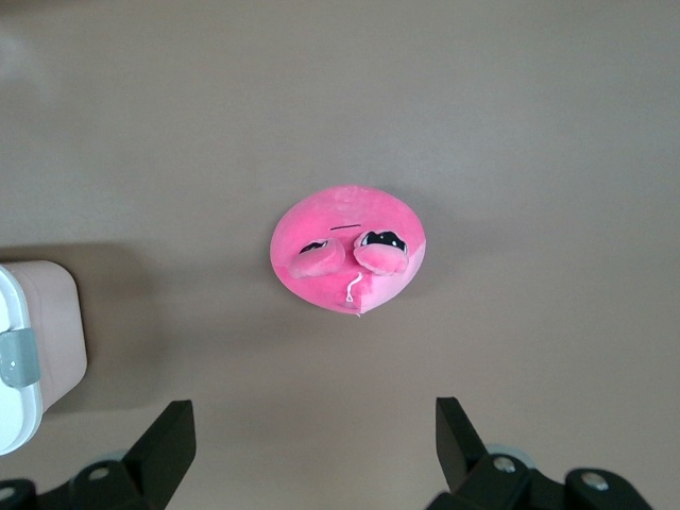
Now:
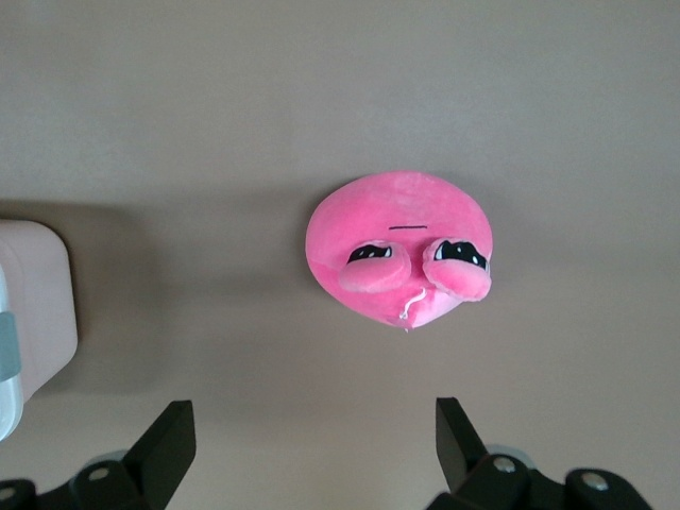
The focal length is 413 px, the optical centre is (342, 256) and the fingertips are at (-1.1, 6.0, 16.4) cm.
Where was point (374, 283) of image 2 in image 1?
[312, 267]
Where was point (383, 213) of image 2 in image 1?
[325, 218]
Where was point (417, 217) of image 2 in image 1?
[352, 218]
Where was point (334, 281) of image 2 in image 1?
[292, 278]
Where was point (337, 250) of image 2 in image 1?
[291, 251]
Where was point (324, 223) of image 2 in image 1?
[281, 233]
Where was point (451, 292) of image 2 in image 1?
[376, 270]
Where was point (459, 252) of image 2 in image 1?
[381, 238]
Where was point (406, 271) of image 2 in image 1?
[339, 257]
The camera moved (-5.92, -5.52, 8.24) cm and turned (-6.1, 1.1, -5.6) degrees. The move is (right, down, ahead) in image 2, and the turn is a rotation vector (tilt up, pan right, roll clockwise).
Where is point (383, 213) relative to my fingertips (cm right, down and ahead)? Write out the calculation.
In image 1: (325, 218)
Lens distortion: small
Without the rotation = (325, 218) rotated by (6.1, -1.1, 5.6) degrees = (323, 171)
Disparity in x = 323 - 383 = -60 px
Pixels from centre = 323 - 342 = -19 px
Depth = (focal length * move right - pixels from centre * move ahead) / disparity = (413 * (-5.92) - (-19) * 8.24) / (-60) = (-2444.96 - (-156.56)) / (-60) = -2288.4 / (-60) = 38.1 cm
Right of the camera = (x - centre x) * depth / focal length = (383 - 342) * 38.1 / 413 = 3.8 cm
Down from the camera = (y - centre y) * depth / focal length = (213 - 256) * 38.1 / 413 = -4.0 cm
Offset = (right, down, depth) - fingertips = (3.8, -4.0, 38.1) - (-1.1, 6.0, 16.4) = (4.9, -10.0, 21.7) cm
If I closed now, would that point be between the fingertips? no
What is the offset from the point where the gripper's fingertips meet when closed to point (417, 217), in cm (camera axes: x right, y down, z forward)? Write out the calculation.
In image 1: (352, 218)
Lens distortion: small
Without the rotation = (352, 218) rotated by (6.1, -1.1, 5.6) degrees = (350, 174)
Disparity in x = 350 - 417 = -67 px
Pixels from centre = 350 - 342 = 8 px
Depth = (focal length * move right - pixels from centre * move ahead) / disparity = (413 * (-5.92) - 8 * 8.24) / (-67) = (-2444.96 - 65.92) / (-67) = -2510.88 / (-67) = 37.5 cm
Right of the camera = (x - centre x) * depth / focal length = (417 - 342) * 37.5 / 413 = 6.8 cm
Down from the camera = (y - centre y) * depth / focal length = (217 - 256) * 37.5 / 413 = -3.5 cm
Offset = (right, down, depth) - fingertips = (6.8, -3.5, 37.5) - (-1.1, 6.0, 16.4) = (7.9, -9.5, 21.1) cm
If I closed now, would that point be between the fingertips? no
